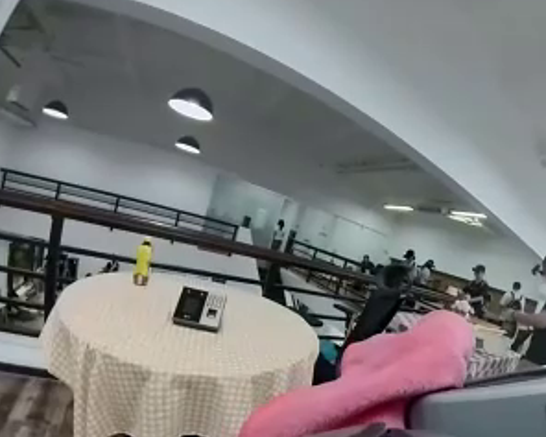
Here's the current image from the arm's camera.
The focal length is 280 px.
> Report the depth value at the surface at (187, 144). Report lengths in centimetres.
It's roughly 618 cm from the lens.
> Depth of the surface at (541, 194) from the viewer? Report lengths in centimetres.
324 cm from the camera.
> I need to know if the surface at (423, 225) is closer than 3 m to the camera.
No
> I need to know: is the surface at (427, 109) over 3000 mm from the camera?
No
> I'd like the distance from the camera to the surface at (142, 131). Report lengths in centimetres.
That's 653 cm.
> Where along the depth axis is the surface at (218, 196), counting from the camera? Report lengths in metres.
Around 7.73 m.
